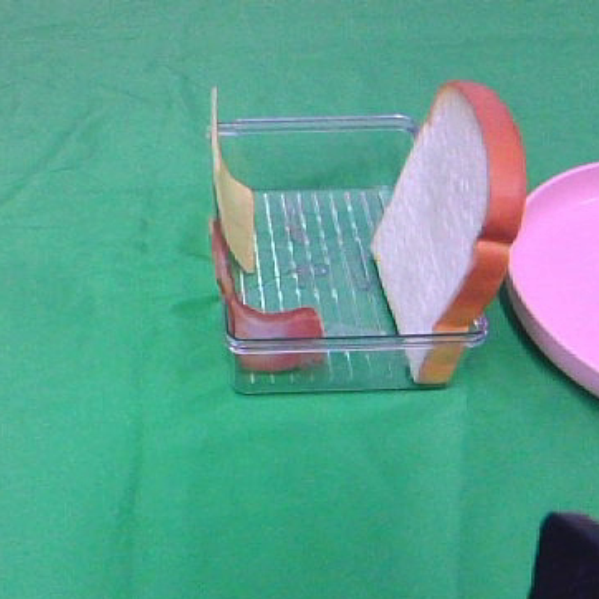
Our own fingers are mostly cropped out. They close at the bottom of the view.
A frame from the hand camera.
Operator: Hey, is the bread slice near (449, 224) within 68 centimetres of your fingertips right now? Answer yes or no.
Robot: Yes.
